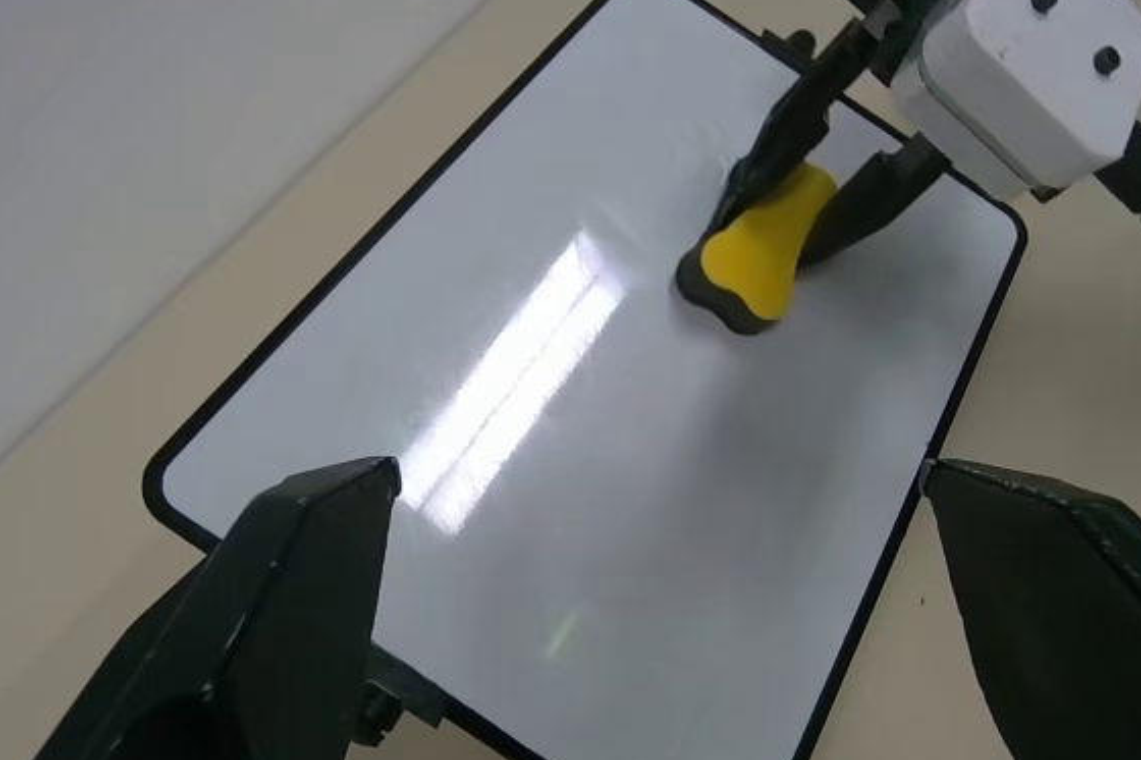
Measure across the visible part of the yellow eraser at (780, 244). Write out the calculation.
Actual span ≈ 5.7 cm
Endpoints: (708, 309), (833, 198)
Span in pixels = √((833 − 708)² + (309 − 198)²) = 167 px
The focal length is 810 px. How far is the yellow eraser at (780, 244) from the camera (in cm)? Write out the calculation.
Depth = focal length × actual span / span in pixels = 810 × 5.7 / 167 = 27.6 cm
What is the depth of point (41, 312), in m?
0.345
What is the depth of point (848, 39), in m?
0.212
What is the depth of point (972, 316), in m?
0.296
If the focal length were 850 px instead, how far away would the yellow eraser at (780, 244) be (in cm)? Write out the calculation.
Depth = focal length × actual span / span in pixels = 850 × 5.7 / 167 = 29.0 cm
